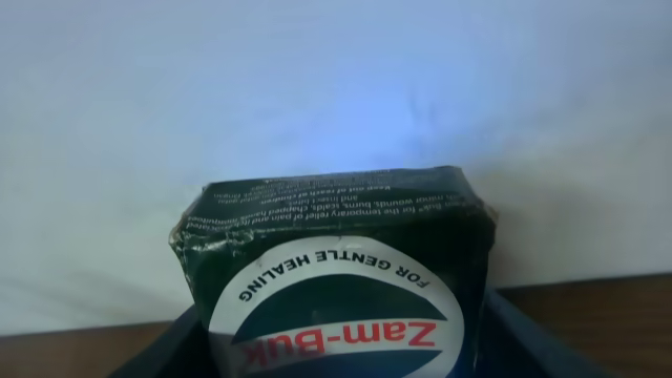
I'd like the distance from the camera to the dark green box at (336, 226).
(A) 0.259 m
(B) 0.127 m
(C) 0.031 m
(D) 0.062 m
Answer: (D)
farther from camera: the spot at pixel (211, 98) than the spot at pixel (380, 200)?
(A) No
(B) Yes
Answer: (B)
If I'm looking through this camera, how far away is the spot at pixel (101, 250)?
(A) 0.147 m
(B) 0.921 m
(C) 0.499 m
(D) 0.271 m
Answer: (D)
What distance separates the dark green box at (336, 226) from the spot at pixel (266, 83)?
(A) 0.542 m
(B) 0.197 m
(C) 0.327 m
(D) 0.119 m
Answer: (D)
Tell me the distance between the spot at pixel (380, 200) and the spot at pixel (423, 343).
(A) 0.030 m
(B) 0.076 m
(C) 0.121 m
(D) 0.048 m
Answer: (A)
Compute the norm of the vector from the spot at pixel (236, 154) to the spot at pixel (211, 98).
(A) 0.019 m
(B) 0.010 m
(C) 0.035 m
(D) 0.068 m
Answer: (C)
Note to self: check how much farther the spot at pixel (266, 83) is from the camera than the spot at pixel (423, 343).
(A) 0.047 m
(B) 0.024 m
(C) 0.093 m
Answer: (C)
Quick one: depth of the spot at pixel (56, 164)?
(A) 0.212 m
(B) 0.462 m
Answer: (A)
